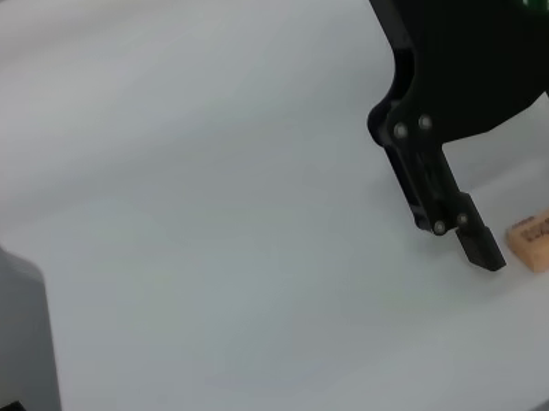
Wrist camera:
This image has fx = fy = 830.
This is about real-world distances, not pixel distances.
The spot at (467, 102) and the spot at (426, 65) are 1 inch apart.
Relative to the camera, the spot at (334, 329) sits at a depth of 14 inches.
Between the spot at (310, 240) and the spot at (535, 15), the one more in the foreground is the spot at (535, 15).
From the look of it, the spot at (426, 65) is 12 inches from the camera.
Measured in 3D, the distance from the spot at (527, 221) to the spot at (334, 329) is 4 inches.
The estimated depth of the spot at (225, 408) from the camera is 13 inches.
